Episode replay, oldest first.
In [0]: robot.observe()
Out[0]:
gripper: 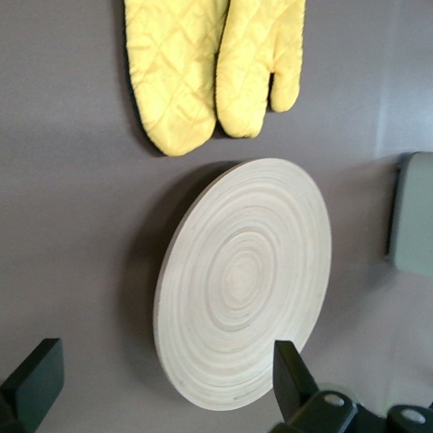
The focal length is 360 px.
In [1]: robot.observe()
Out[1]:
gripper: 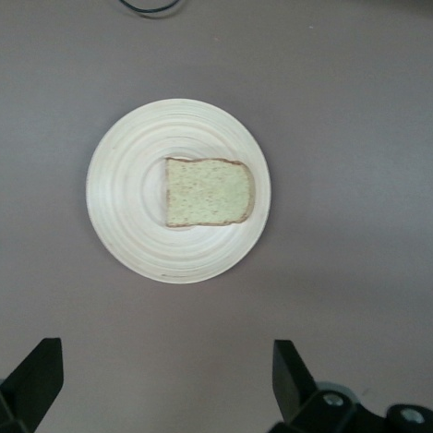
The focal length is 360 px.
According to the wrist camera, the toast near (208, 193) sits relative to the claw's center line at 77 millimetres up.
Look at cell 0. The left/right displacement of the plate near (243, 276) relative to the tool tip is 74 millimetres right.
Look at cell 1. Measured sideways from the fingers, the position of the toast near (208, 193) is 39 millimetres right.
